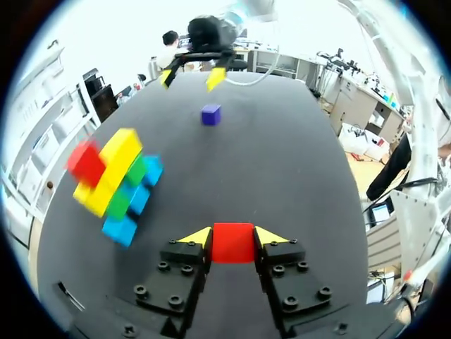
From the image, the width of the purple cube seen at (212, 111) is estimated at 3.5 centimetres.
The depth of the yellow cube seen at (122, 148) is 12.3 centimetres.
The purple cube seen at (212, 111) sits 26.0 centimetres from the camera.
